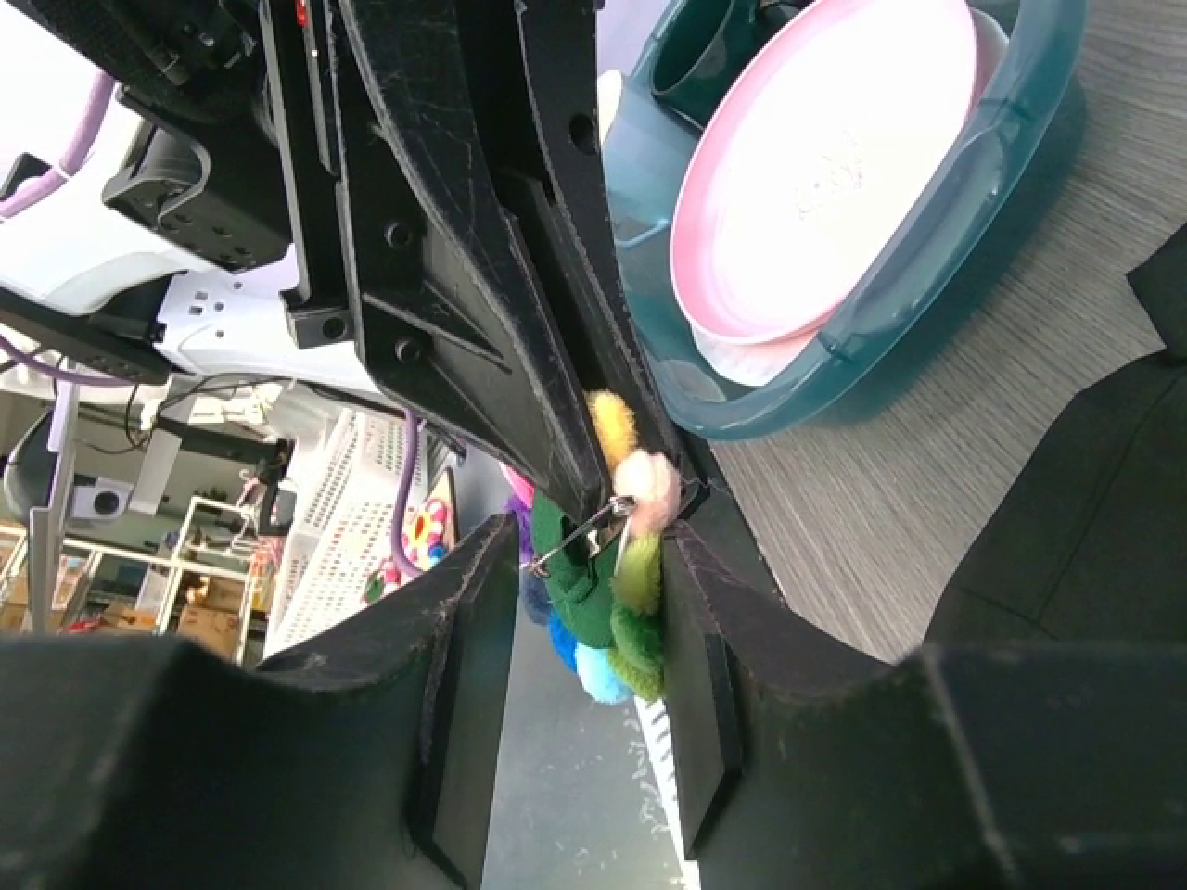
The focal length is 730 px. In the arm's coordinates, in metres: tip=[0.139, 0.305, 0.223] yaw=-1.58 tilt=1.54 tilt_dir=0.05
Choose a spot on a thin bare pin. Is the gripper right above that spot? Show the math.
Thin bare pin: pixel (620, 508)
Going straight down, the gripper lands at: (582, 531)
Error right in the picture ≈ 0.014 m
Error up in the picture ≈ -0.001 m
Picture right, in the arm's axes = (cos(yaw), sin(yaw)) = (cos(-1.58), sin(-1.58)) = (-0.009, -1.000)
Picture up, in the arm's axes = (-sin(yaw), cos(yaw)) = (1.000, -0.009)
Move = error right * picture right + error up * picture up = 0.014 * (-0.009, -1.000) + (-0.001) * (1.000, -0.009) = (-0.001, -0.014) m
Target = tip + move = (0.139, 0.305) + (-0.001, -0.014) = (0.138, 0.291) m
Distance to move = sqrt((-0.001)^2 + (-0.014)^2) = 0.014 m
Lined up (within 0.02 m)? 0.014 < 0.02, so yes
